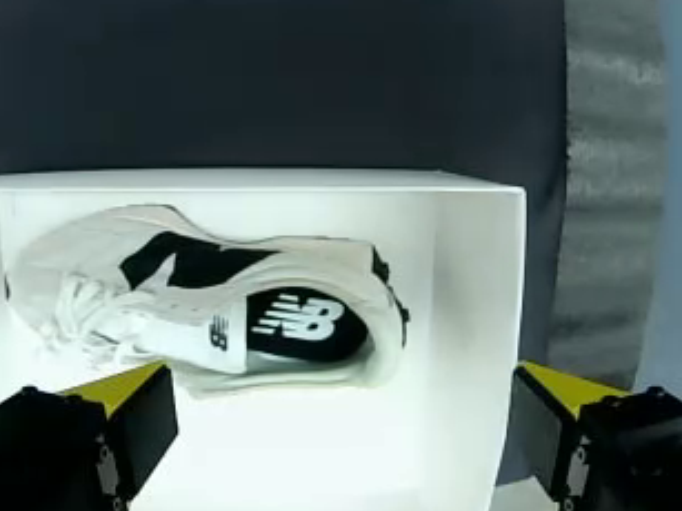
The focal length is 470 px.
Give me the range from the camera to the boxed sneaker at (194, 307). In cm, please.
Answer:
Around 26.3 centimeters.
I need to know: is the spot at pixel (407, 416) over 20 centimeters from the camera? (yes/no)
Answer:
yes
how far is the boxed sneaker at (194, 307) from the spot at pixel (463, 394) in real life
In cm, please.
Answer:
Around 18.5 centimeters, point to point.
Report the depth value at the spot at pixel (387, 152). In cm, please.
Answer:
About 34.3 centimeters.
